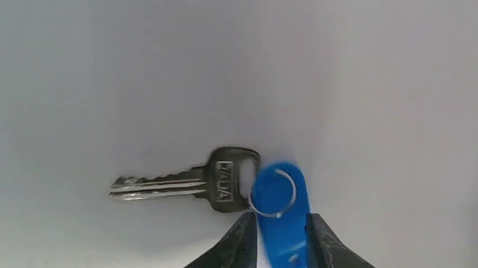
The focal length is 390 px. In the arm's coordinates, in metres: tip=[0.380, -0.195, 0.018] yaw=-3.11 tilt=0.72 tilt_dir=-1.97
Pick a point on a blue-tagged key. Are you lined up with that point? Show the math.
Blue-tagged key: at (278, 201)
Where the gripper would land, going straight down: (278, 220)
Gap right in the picture ≈ 0.001 m
Gap up in the picture ≈ 0.007 m
Picture right, in the arm's axes = (cos(yaw), sin(yaw)) = (cos(-3.11), sin(-3.11)) = (-1.000, -0.032)
Picture up, in the arm's axes = (-sin(yaw), cos(yaw)) = (0.032, -1.000)
Move = gap right * picture right + gap up * picture up = 0.001 * (-1.000, -0.032) + 0.007 * (0.032, -1.000) = (-0.001, -0.007) m
New position = tip + move = (0.380, -0.195) + (-0.001, -0.007) = (0.379, -0.202) m
Length of the move = sqrt((-0.001)^2 + (-0.007)^2) = 0.007 m
Lined up (within 0.02 m)? 0.007 < 0.02, so yes
